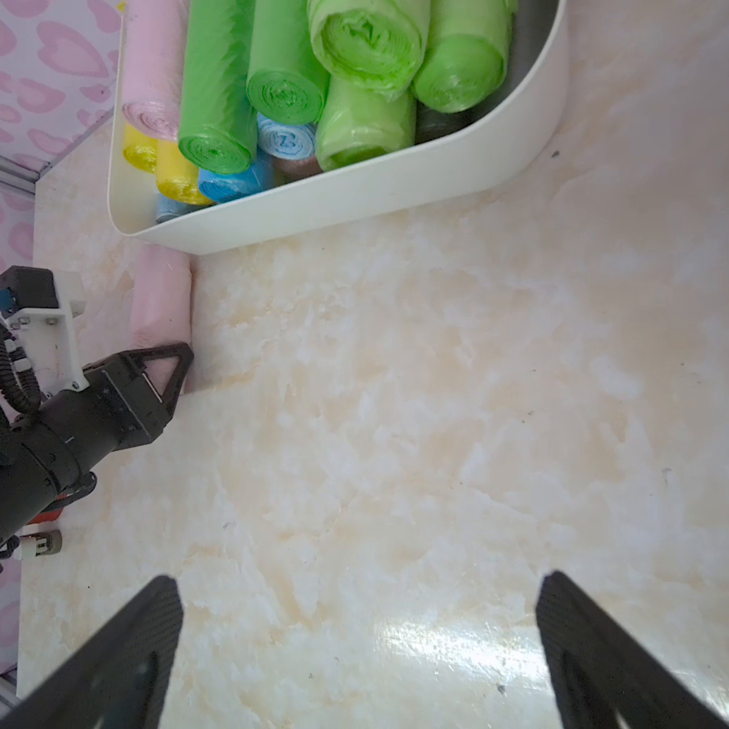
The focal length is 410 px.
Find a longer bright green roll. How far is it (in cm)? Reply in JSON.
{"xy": [463, 69], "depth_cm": 19.3}
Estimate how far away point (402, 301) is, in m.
0.285
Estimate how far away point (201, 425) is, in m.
0.389
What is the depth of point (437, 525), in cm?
25.9
